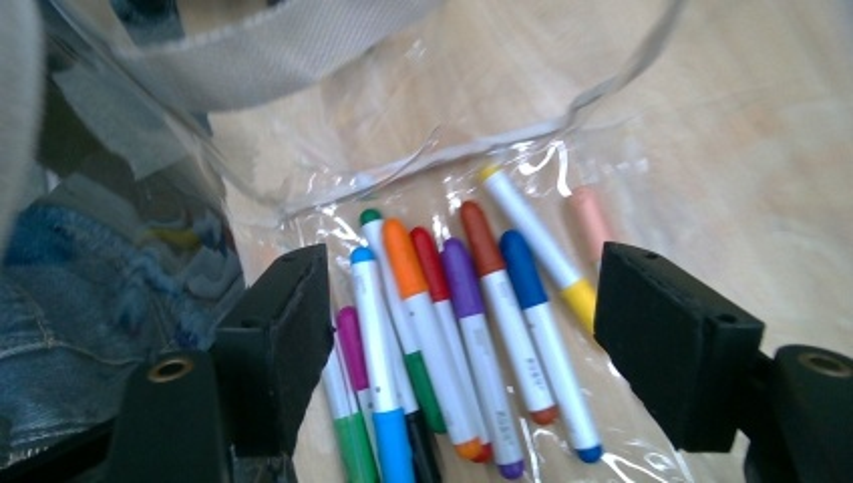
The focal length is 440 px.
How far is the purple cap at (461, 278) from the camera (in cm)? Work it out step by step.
Real span ~ 4.5 cm
Endpoints: (452, 238), (470, 314)
Span in pixels = sqrt((470 - 452)**2 + (314 - 238)**2) = 78 px
Depth = focal length * real span / span in pixels = 440 * 4.5 / 78 = 25.4 cm
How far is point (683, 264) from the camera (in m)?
0.271
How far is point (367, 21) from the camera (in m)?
0.141
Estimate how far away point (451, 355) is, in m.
0.244
